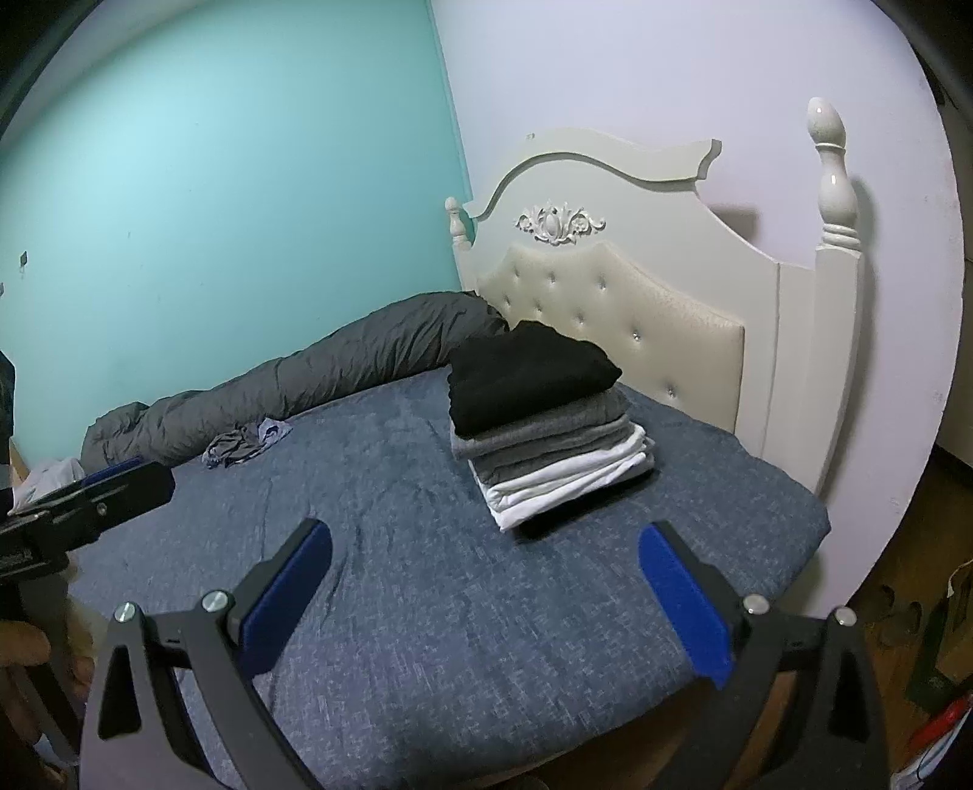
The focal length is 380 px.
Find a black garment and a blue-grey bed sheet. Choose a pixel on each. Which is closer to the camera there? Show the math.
Black garment: pixel (525, 371), depth ≈ 46.4 cm
Blue-grey bed sheet: pixel (450, 648), depth ≈ 37.5 cm
Comparison: 37.5 < 46.4
Closer: blue-grey bed sheet
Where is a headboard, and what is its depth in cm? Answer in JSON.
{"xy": [599, 239], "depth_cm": 68.5}
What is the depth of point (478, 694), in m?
0.315
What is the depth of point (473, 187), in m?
1.265
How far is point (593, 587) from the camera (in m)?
0.407
